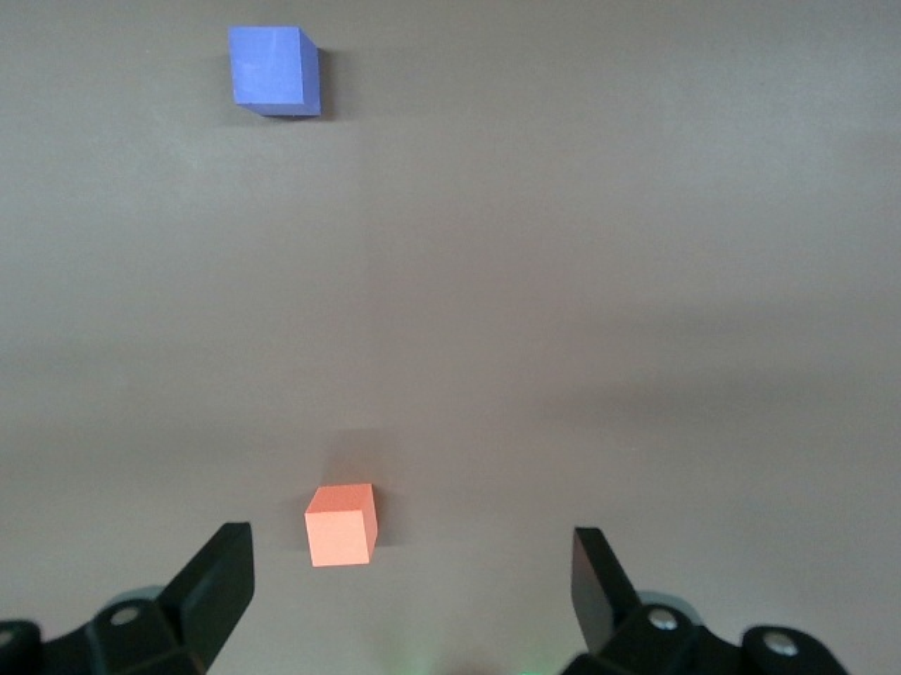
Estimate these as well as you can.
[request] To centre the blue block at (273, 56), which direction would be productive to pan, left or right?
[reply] left
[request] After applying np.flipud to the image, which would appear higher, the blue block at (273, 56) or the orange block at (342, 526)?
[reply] the orange block
